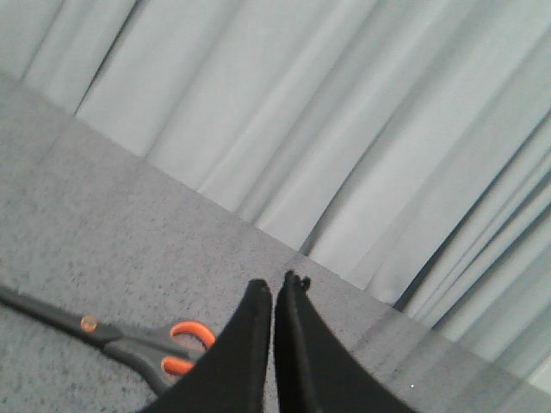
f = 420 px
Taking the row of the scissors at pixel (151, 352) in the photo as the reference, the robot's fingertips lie above it.
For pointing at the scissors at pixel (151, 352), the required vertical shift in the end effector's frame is down.
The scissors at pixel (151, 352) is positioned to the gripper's left.
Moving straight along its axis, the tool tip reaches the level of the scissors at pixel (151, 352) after 14 centimeters.
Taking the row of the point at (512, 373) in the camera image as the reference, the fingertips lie above it.
